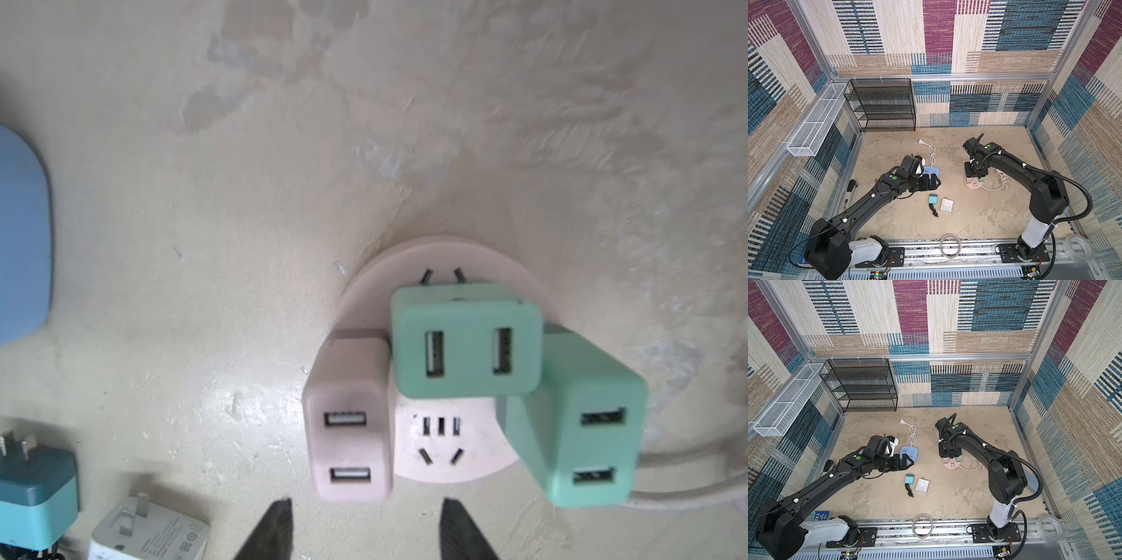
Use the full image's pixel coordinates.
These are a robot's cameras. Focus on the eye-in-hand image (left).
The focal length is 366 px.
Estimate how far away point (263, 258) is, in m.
0.174
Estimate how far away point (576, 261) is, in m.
0.163
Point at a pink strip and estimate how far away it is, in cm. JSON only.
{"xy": [457, 449], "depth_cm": 16.0}
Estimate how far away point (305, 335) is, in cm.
18.3
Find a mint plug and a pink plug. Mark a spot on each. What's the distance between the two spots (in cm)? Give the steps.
Mint plug: at (466, 341), depth ≈ 9.8 cm
Pink plug: at (346, 417), depth ≈ 10.8 cm
Offset across the image ≈ 3.9 cm
Depth offset = 10.8 - 9.8 = 1.0 cm
Distance = sqrt(offset across the image^2 + depth offset^2) = sqrt(3.9^2 + 1.0^2) = 4.0 cm
